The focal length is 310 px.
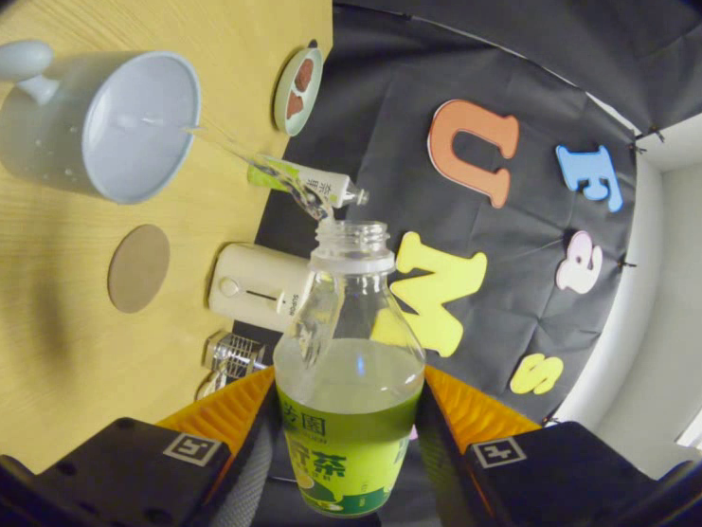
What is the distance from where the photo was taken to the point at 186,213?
15.03 inches

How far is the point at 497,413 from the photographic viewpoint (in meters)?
0.09

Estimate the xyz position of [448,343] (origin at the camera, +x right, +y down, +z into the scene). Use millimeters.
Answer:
(289, 277, 851)

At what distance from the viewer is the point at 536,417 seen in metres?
0.97

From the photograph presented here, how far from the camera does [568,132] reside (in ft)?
2.53

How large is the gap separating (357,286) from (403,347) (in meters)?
0.03

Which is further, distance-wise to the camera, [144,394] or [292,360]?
[144,394]

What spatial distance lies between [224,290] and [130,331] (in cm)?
19.4

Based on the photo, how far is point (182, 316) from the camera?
1.459ft

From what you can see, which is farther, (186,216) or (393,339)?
(186,216)

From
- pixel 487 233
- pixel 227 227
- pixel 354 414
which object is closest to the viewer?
pixel 354 414

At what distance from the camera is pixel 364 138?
0.70m

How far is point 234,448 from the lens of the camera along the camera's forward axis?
74 mm

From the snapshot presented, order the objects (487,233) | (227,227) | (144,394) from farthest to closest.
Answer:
1. (487,233)
2. (227,227)
3. (144,394)

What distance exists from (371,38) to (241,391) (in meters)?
0.97

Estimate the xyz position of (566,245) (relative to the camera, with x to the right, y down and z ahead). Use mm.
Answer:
(728, -60, 845)

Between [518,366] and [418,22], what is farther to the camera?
[518,366]

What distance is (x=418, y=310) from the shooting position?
2.674ft

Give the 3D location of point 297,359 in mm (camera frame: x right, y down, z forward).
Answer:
(-20, 41, 107)

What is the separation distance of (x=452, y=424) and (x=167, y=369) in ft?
1.62

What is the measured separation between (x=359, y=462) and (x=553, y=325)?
3.556ft

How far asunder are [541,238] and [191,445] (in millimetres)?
1009

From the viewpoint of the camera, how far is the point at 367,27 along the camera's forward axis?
629mm
